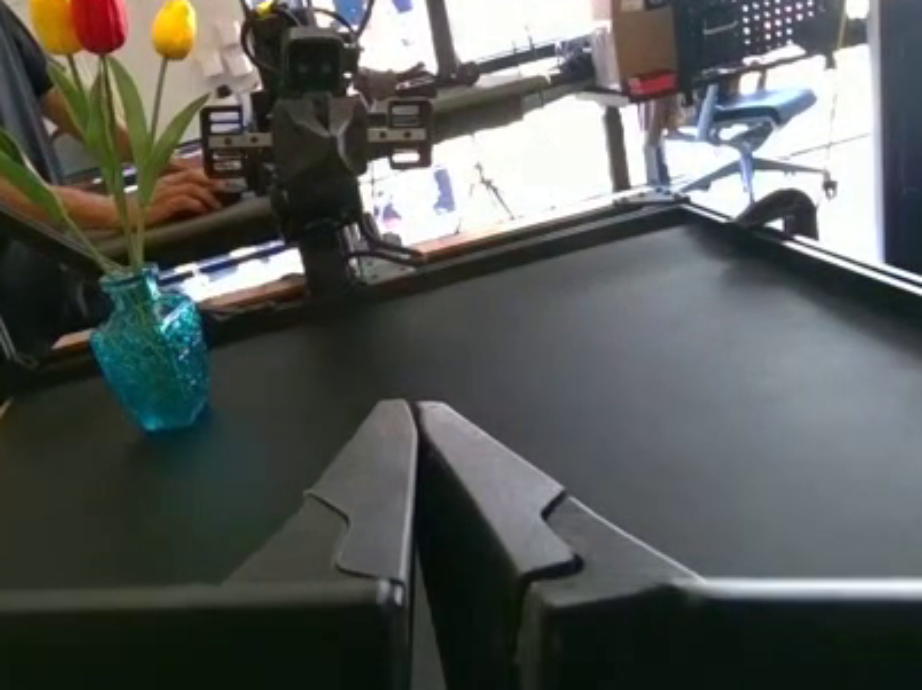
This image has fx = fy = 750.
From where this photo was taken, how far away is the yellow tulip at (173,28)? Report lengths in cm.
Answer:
Depth: 57.3 centimeters.
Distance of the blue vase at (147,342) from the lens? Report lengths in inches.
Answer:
Around 22.4 inches.
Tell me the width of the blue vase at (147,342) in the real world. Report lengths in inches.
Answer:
I'd say 3.2 inches.
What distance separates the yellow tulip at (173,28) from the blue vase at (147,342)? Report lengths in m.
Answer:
The distance is about 0.243 meters.
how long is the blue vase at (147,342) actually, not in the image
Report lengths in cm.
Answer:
About 12.7 centimeters, I think.
